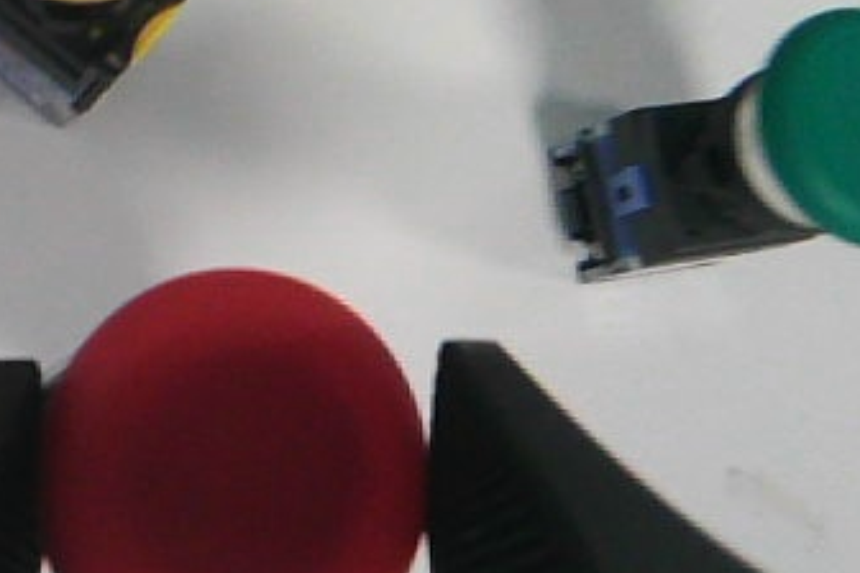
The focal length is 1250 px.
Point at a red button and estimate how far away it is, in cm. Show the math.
Pixel: (234, 438)
Edge pixels: (47, 480), (423, 480)
Size in the image = 423 - 47 = 376 px
Physical size ≈ 3.5 cm
Distance from the camera = focal length × physical size / size in the image = 1250 × 3.5 / 376 = 11.6 cm
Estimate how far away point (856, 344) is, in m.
0.276
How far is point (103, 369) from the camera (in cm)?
11.5
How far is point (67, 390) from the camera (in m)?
0.115
